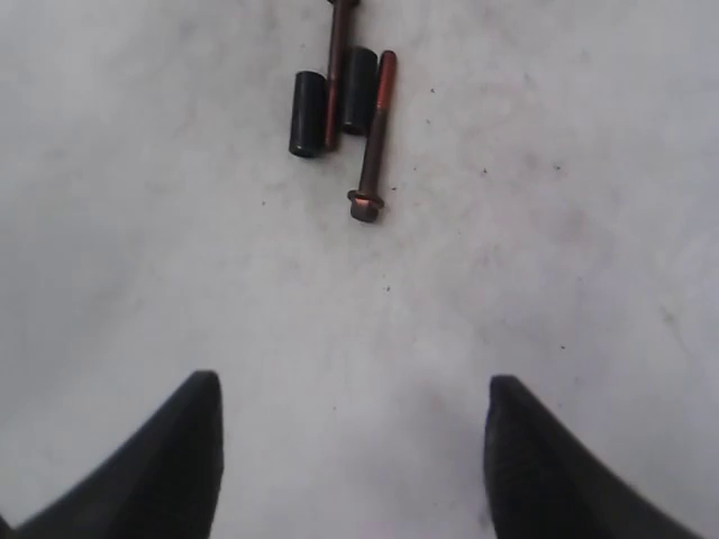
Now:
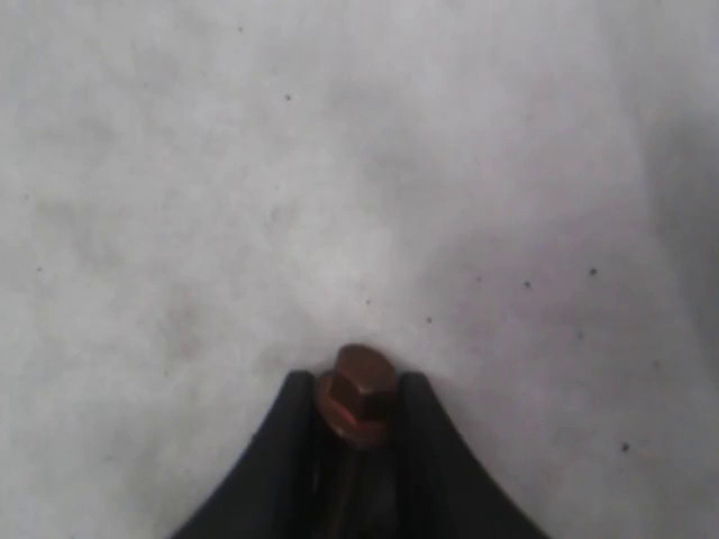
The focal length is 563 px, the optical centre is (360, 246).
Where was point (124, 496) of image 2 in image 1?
[256, 98]
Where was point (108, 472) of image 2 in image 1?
[247, 87]
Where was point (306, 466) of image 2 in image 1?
on the gripper
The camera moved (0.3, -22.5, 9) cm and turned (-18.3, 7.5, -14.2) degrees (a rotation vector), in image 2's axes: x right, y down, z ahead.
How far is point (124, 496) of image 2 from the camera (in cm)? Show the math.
In image 1: (256, 98)
Lens distortion: small
Corrected for the turn = (256, 98) rotated by (18.3, -7.5, 14.2) degrees = (227, -165)
Shift in y = -165 − 496 = -661 px
Pixels from centre = -165 − 246 = -411 px
Depth = (focal length × move down − pixels from centre × move ahead) ÷ shift = (563 × (-22.5) − (-411) × 9) ÷ (-661) = (-12667.5 − (-3699)) ÷ (-661) = -8968.5 ÷ (-661) = 13.6 cm
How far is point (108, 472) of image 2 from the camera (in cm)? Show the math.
In image 1: (247, 87)
Lens distortion: small
Corrected for the turn = (247, 87) rotated by (18.3, -7.5, 14.2) degrees = (219, -184)
Shift in y = -184 − 472 = -656 px
Pixels from centre = -184 − 246 = -430 px
Depth = (focal length × move down − pixels from centre × move ahead) ÷ shift = (563 × (-22.5) − (-430) × 9) ÷ (-656) = (-12667.5 − (-3870)) ÷ (-656) = -8797.5 ÷ (-656) = 13.4 cm
